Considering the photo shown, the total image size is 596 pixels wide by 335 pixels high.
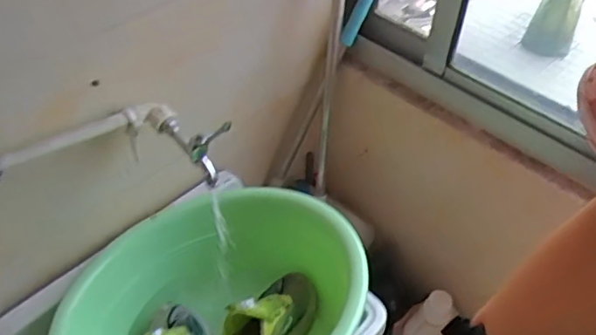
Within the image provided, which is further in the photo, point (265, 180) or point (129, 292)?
point (265, 180)

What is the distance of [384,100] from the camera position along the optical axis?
121.7 cm

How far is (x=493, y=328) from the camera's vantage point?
16.34 inches

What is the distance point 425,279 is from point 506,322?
0.803 metres

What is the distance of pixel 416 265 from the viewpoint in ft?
3.984

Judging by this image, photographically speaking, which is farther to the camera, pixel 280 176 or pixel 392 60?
pixel 280 176

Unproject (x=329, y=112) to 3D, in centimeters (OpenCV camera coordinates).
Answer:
(6.7, -11.9, 120.3)

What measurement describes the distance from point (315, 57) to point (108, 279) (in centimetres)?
56.5

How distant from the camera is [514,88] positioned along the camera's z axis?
0.957 m

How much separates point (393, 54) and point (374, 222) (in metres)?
0.395

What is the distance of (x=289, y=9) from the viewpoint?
101.1cm

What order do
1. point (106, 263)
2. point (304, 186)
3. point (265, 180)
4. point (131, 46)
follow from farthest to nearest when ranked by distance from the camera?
point (304, 186) > point (265, 180) > point (106, 263) > point (131, 46)

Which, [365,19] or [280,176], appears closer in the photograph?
[365,19]

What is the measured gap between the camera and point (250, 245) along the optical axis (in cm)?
97.6

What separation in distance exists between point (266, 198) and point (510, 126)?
43.7cm

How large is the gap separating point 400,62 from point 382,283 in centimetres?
51.1

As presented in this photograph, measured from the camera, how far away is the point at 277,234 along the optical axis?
97.4 centimetres

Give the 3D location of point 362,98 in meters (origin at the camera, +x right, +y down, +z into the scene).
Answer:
(0.140, -0.151, 1.206)

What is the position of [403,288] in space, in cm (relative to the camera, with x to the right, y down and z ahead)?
(24.4, 28.0, 128.3)

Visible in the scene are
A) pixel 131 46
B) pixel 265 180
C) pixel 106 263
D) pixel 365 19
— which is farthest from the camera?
pixel 265 180

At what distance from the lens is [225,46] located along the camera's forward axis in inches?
36.96

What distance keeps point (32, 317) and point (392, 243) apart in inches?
30.44

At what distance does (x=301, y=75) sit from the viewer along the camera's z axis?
1.100 metres
